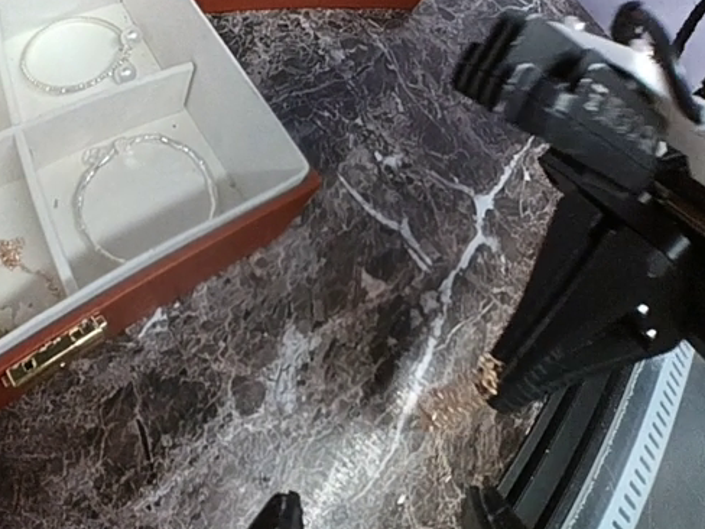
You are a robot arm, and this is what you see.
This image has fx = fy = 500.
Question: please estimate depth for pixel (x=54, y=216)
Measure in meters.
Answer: Approximately 0.187 m

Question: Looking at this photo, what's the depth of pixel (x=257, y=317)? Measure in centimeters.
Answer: Approximately 21.9 cm

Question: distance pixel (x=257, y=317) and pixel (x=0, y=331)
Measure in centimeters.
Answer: Approximately 11.2 cm

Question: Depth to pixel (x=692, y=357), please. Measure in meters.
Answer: Approximately 0.365 m

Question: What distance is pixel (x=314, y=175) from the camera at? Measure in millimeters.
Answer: Approximately 188 mm

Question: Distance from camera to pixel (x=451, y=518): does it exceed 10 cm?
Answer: Yes

